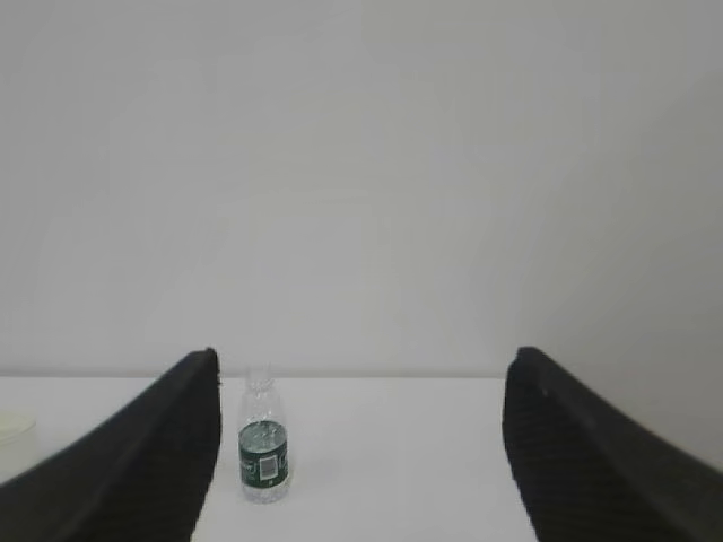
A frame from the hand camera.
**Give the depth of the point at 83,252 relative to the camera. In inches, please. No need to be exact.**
Around 27 in.

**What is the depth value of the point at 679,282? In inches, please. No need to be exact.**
27 in from the camera.

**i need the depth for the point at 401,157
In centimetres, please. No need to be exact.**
Depth: 65 cm.

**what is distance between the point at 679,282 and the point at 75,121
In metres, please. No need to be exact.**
Just about 0.74 m.

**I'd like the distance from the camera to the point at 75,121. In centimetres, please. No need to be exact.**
63 cm or so.

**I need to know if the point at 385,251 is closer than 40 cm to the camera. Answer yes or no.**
No.

